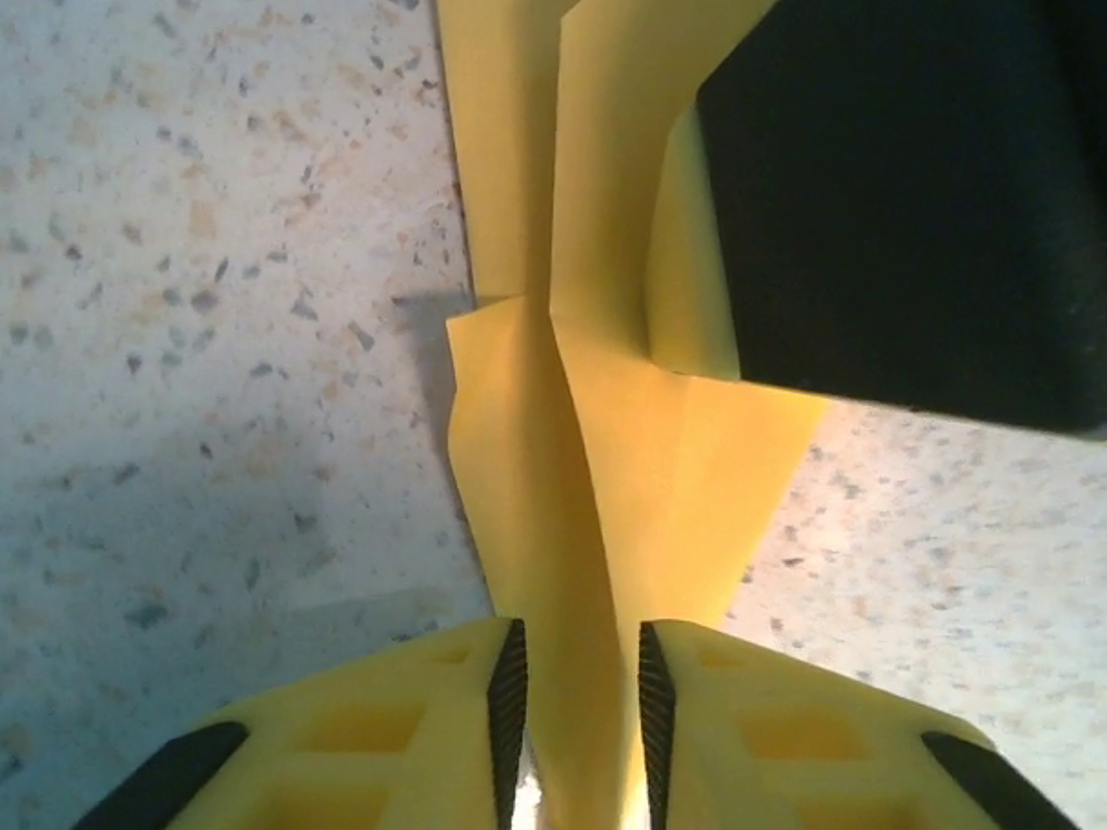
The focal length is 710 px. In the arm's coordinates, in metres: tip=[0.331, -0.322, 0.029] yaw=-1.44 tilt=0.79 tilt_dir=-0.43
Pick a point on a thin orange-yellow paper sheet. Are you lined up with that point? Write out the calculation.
Thin orange-yellow paper sheet: pixel (623, 483)
Going straight down, the gripper lands at: (529, 633)
Gap right in the picture ≈ 0.015 m
Gap up in the picture ≈ 0.023 m
Picture right, in the arm's axes = (cos(yaw), sin(yaw)) = (cos(-1.44), sin(-1.44)) = (0.130, -0.991)
Picture up, in the arm's axes = (-sin(yaw), cos(yaw)) = (0.991, 0.130)
Move = gap right · picture right + gap up · picture up = 0.015 · (0.130, -0.991) + 0.023 · (0.991, 0.130) = (0.025, -0.012) m
New position = tip + move = (0.331, -0.322) + (0.025, -0.012) = (0.356, -0.334) m
Length of the move = √(0.025² + (-0.012)²) = 0.028 m
Lined up (within 0.02 m)? 0.028 ≥ 0.02, so no
